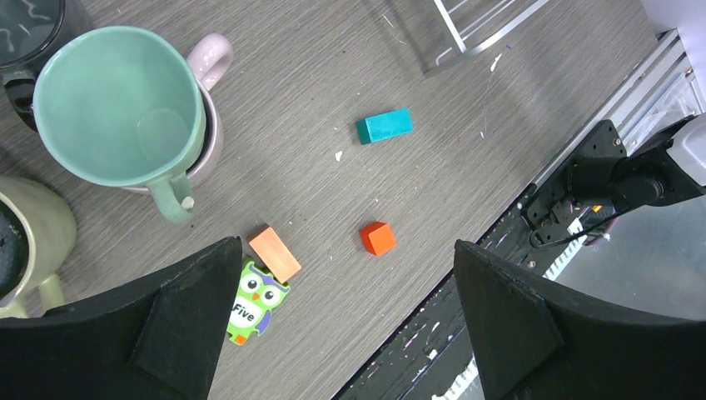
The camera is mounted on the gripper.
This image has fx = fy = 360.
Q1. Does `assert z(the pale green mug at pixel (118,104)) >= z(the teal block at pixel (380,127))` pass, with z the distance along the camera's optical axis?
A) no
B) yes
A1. A) no

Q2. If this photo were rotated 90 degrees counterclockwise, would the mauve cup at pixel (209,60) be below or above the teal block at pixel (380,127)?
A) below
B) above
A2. A) below

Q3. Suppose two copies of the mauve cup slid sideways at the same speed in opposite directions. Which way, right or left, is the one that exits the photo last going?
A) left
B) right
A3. B) right

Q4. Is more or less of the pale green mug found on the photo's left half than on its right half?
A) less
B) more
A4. B) more

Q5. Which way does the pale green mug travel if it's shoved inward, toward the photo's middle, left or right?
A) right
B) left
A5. A) right

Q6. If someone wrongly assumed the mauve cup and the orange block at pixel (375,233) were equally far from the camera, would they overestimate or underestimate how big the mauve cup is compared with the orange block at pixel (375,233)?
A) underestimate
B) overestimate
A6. B) overestimate

